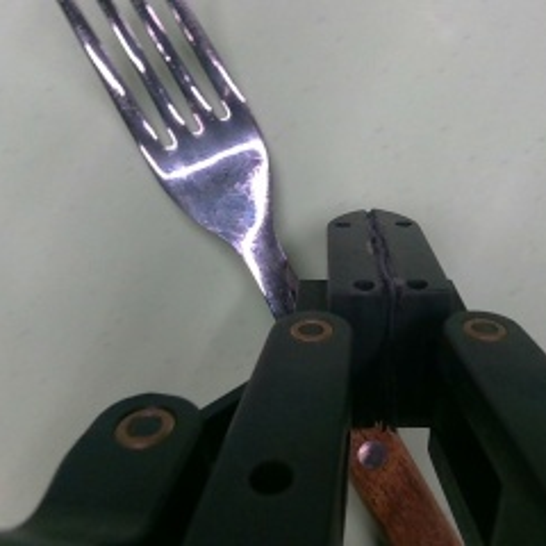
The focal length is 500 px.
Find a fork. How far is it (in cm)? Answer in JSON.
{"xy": [205, 151], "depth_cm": 10.7}
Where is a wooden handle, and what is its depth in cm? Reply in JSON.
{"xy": [385, 476], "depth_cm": 9.5}
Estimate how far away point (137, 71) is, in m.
0.105
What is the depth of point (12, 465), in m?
0.106
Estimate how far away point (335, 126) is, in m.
0.109
